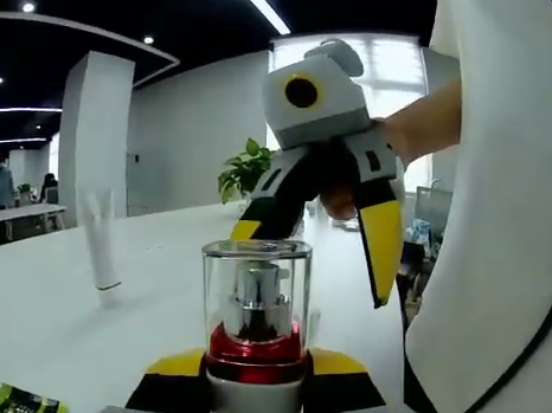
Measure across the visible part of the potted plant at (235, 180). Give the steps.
Physical span ~ 34.9 cm
Edge pixels: (221, 201), (260, 146)
Span in pixels = sqrt((260 - 221)**2 + (201 - 146)**2) = 67 px
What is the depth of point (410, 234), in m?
1.375
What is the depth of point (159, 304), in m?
0.353
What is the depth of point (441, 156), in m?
1.799
